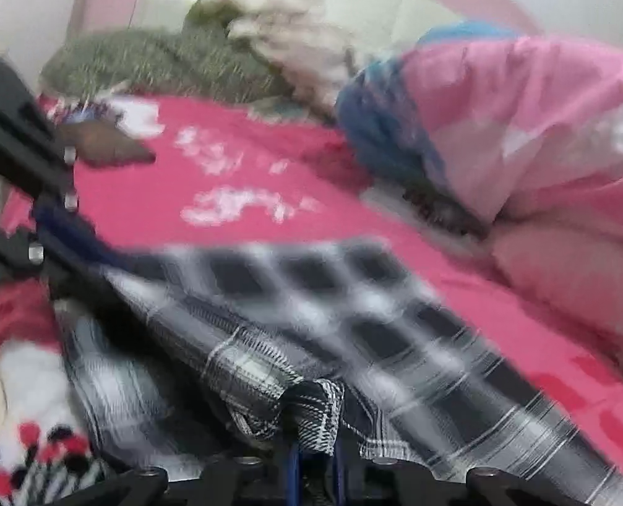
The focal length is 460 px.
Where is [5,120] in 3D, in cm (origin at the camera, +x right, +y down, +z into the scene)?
(-14.4, -7.0, 18.0)

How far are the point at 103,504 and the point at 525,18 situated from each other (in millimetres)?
1650

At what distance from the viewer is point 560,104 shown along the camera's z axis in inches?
15.35

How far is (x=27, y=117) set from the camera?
0.632 feet

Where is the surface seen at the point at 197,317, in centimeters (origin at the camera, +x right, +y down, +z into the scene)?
(-4.5, 2.5, 17.8)

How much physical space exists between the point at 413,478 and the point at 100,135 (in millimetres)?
523

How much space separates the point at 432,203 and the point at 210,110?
1.310ft

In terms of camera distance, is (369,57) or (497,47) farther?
(369,57)

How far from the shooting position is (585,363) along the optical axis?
1.206 ft

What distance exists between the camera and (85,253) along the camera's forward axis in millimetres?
190

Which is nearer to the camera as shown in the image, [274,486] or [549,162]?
[274,486]

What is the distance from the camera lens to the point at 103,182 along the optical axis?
1.280 feet

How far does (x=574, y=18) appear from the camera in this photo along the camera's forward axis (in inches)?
56.07

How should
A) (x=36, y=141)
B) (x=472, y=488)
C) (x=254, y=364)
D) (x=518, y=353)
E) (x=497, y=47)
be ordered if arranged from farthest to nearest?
(x=497, y=47) → (x=518, y=353) → (x=36, y=141) → (x=254, y=364) → (x=472, y=488)

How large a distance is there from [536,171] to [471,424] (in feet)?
0.977

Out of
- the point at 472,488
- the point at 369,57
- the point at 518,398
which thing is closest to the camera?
the point at 472,488

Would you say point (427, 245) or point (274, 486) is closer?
point (274, 486)

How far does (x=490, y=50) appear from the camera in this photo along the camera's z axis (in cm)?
44.5

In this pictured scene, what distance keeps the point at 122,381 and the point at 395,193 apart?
51.5 cm

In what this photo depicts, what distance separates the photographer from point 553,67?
399 millimetres

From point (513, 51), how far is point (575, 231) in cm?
20.0

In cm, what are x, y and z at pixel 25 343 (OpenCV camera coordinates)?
(-13.8, 3.8, 19.0)

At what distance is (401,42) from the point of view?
115.0 centimetres
